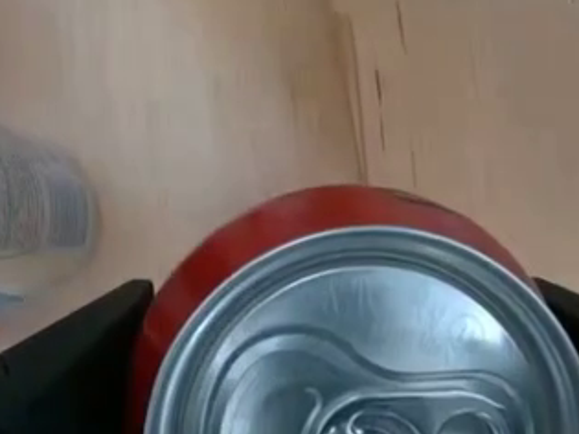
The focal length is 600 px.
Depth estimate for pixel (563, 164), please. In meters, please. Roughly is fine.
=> 0.20 m.
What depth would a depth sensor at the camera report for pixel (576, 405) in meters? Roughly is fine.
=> 0.08 m.
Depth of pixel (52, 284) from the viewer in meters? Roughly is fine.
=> 0.18 m.
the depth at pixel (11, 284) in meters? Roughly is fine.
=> 0.14 m.
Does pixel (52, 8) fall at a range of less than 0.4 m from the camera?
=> Yes.
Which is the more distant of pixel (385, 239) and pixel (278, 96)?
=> Pixel (278, 96).
